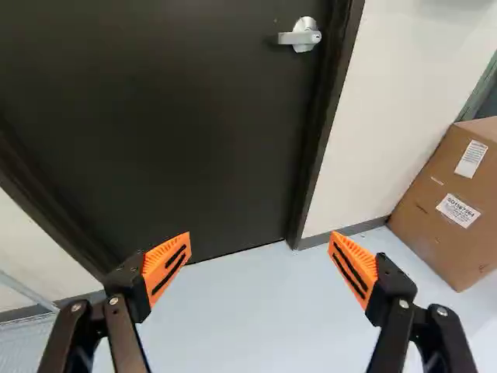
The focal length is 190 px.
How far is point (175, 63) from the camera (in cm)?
48.2
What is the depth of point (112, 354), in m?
0.079
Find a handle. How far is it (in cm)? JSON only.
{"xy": [301, 36], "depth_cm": 47.1}
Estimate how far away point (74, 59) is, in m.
0.420
